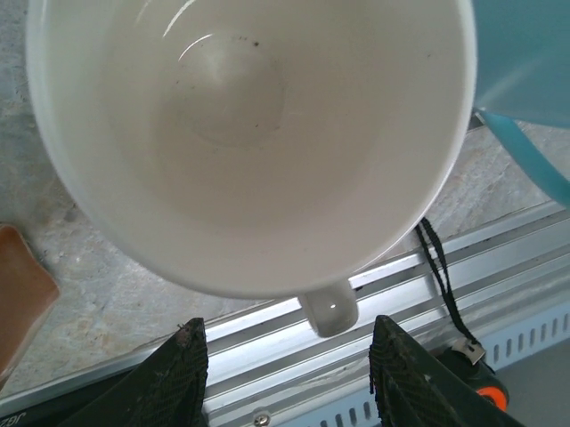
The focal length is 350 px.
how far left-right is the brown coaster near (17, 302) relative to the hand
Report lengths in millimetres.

left 103

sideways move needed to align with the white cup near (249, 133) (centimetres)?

left 1.7

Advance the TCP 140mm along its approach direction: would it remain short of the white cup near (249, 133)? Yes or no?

no

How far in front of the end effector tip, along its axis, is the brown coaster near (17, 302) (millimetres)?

31

